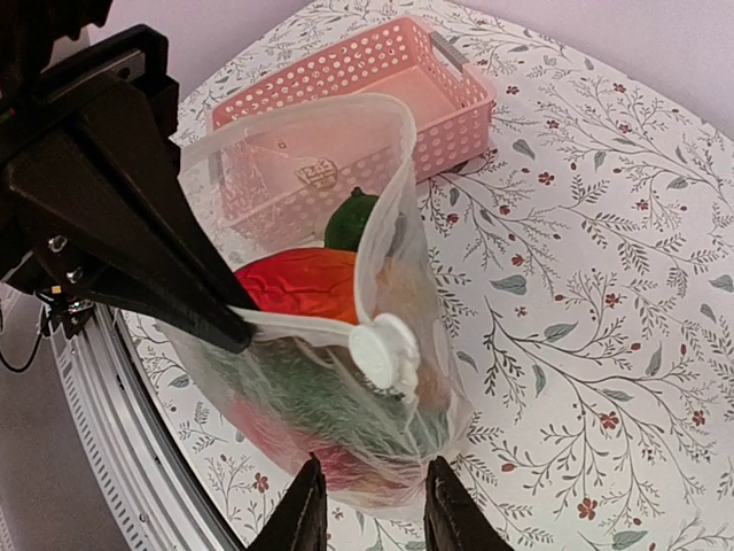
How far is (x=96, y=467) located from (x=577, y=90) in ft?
2.544

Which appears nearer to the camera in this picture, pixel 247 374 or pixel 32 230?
pixel 32 230

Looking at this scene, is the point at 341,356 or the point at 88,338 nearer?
the point at 341,356

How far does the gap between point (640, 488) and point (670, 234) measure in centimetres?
23.9

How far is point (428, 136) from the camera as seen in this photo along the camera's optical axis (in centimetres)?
34.2

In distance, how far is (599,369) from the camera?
286 millimetres

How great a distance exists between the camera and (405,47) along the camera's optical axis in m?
0.458

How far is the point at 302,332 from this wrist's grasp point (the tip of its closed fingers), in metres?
0.042

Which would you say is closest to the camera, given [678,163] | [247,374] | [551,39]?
[247,374]

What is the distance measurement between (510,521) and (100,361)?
0.522 metres

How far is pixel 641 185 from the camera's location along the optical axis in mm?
335

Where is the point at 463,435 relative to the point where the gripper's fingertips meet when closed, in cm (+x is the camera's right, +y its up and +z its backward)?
(7.7, -8.1, -20.3)

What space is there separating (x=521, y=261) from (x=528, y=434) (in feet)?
0.509

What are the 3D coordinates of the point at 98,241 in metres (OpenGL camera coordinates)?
(-0.065, 0.008, -0.078)

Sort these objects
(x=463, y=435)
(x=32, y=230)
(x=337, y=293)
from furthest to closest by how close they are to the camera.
1. (x=463, y=435)
2. (x=337, y=293)
3. (x=32, y=230)

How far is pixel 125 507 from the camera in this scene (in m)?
0.345

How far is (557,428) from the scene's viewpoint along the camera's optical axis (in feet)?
0.909

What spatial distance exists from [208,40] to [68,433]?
2.391 feet

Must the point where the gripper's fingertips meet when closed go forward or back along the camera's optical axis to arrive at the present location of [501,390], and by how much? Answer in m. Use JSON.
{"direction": "forward", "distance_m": 0.211}

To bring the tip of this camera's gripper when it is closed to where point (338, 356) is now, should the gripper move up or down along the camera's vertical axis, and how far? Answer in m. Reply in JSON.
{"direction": "up", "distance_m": 0.031}

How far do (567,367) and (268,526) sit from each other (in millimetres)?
299

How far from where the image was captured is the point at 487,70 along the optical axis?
17.86 inches

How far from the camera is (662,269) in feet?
0.979

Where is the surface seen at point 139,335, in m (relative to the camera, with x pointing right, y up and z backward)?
(-0.292, -0.079, -0.436)

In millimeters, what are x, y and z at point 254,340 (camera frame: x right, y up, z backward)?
(-32, -18, -104)

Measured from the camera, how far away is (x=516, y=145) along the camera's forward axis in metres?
0.395

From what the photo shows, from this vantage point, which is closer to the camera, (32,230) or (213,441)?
(32,230)
